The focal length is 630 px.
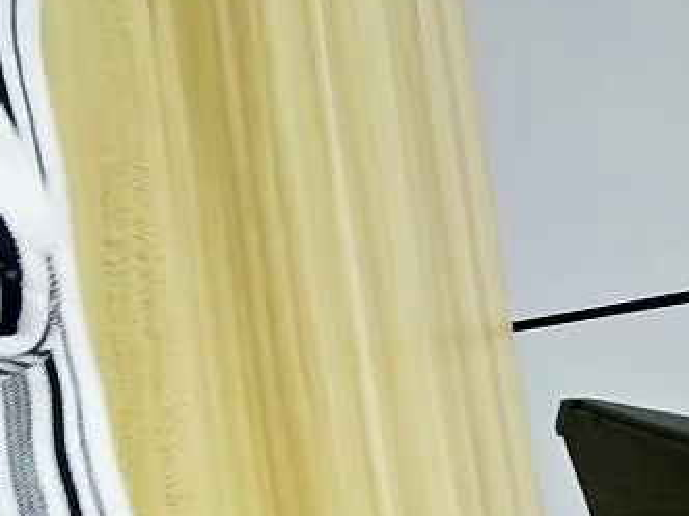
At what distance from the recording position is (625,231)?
1.127 metres

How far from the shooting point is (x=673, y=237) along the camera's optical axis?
1.098 meters

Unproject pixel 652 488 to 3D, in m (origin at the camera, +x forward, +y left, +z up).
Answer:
(0.074, -0.035, -0.027)

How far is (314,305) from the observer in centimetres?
26.7

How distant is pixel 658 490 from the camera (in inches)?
2.89

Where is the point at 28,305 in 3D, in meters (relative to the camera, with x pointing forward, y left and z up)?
(0.122, 0.064, -0.009)

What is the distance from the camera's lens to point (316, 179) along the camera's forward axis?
30.4 centimetres

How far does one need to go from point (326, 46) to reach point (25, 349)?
27.9 cm

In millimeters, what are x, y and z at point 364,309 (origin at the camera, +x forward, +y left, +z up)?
(320, -10, -26)

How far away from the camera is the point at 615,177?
1.149m

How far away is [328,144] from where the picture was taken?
1.083 ft

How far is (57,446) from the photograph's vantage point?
12.2 centimetres

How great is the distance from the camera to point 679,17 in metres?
1.161

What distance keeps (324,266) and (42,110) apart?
156 millimetres
